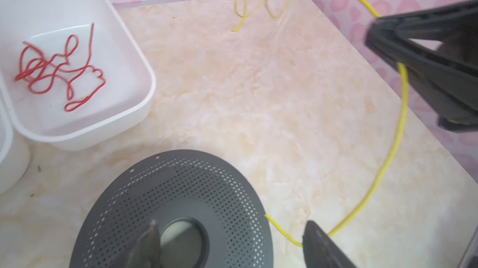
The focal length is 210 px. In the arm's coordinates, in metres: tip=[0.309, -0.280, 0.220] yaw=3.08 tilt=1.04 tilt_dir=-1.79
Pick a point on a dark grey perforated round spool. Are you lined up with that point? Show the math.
Dark grey perforated round spool: pixel (183, 183)
Where the gripper would land if lowered straight down: (189, 245)
Offset right in the image ≈ -0.016 m
Offset up in the image ≈ 0.058 m
Image right, in the arm's axes = (cos(yaw), sin(yaw)) = (cos(3.08), sin(3.08)) = (-0.998, 0.062)
Image up, in the arm's axes = (-sin(yaw), cos(yaw)) = (-0.062, -0.998)
Move = offset right · image right + offset up · image up = -0.016 · (-0.998, 0.062) + 0.058 · (-0.062, -0.998) = (0.012, -0.059) m
Target = tip + move = (0.309, -0.280) + (0.012, -0.059) = (0.321, -0.339) m
Length of the move = √(0.012² + (-0.059)²) = 0.060 m
Lined up (within 0.02 m)? 0.060 ≥ 0.02, so no
